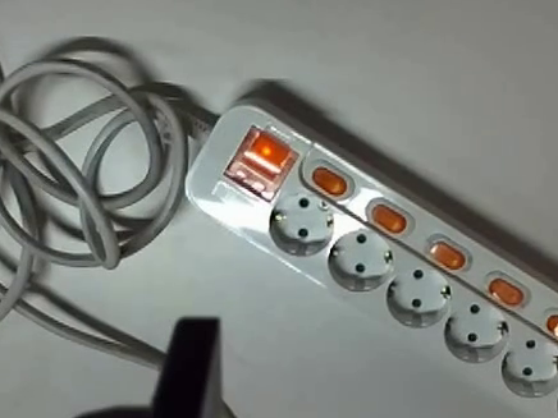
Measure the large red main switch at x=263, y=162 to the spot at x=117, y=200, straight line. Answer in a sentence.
A string stretched from the large red main switch at x=263, y=162 to the spot at x=117, y=200 would measure 10.3 cm.
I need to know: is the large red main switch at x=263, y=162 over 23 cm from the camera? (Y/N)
Y.
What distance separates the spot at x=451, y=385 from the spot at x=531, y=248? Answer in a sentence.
The distance from the spot at x=451, y=385 to the spot at x=531, y=248 is 10.7 cm.
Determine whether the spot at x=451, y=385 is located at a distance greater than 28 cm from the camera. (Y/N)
Y.
